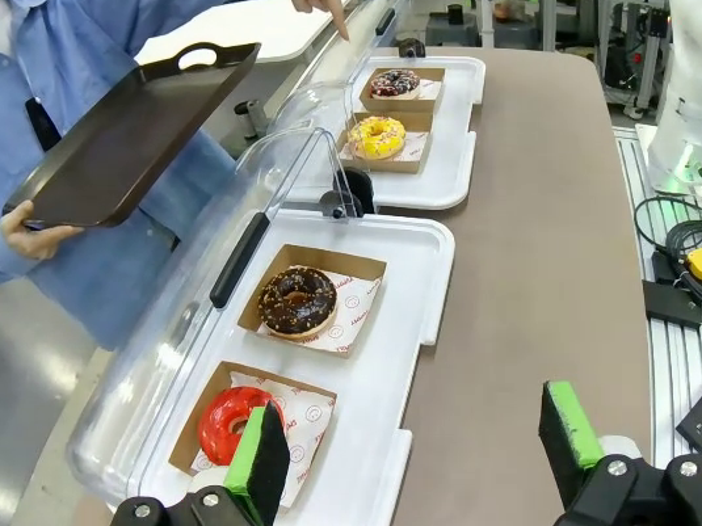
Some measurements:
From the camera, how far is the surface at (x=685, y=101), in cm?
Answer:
Approx. 69.7 cm.
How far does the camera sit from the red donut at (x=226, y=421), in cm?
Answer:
Approx. 44.7 cm.
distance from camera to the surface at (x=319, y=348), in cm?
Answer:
Approx. 52.5 cm.
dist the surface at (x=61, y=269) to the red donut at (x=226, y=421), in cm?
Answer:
Approx. 32.0 cm.
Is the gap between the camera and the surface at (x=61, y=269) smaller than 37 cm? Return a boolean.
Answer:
False
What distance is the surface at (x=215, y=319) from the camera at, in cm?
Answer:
Approx. 34.8 cm.
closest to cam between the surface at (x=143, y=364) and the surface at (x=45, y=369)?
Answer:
The surface at (x=143, y=364).
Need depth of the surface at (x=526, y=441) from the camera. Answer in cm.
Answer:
Approx. 42.3 cm.
